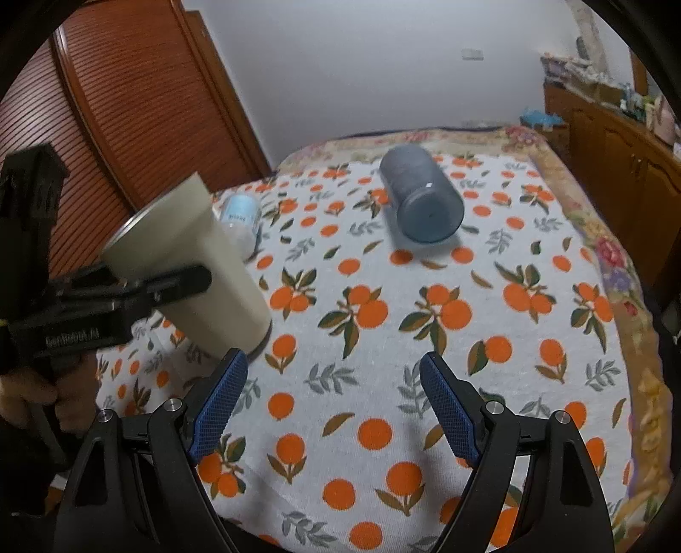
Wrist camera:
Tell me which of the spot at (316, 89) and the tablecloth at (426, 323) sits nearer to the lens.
the tablecloth at (426, 323)
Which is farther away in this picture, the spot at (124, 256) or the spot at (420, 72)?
the spot at (420, 72)
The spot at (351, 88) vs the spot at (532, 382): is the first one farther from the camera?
yes
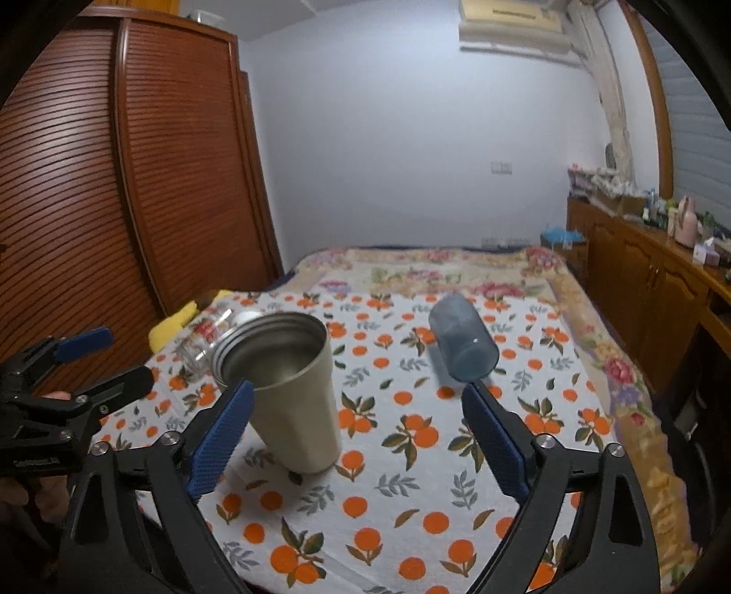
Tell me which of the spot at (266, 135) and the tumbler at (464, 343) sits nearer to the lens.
the tumbler at (464, 343)
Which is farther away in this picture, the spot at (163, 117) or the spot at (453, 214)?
the spot at (453, 214)
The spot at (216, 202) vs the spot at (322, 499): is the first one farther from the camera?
yes
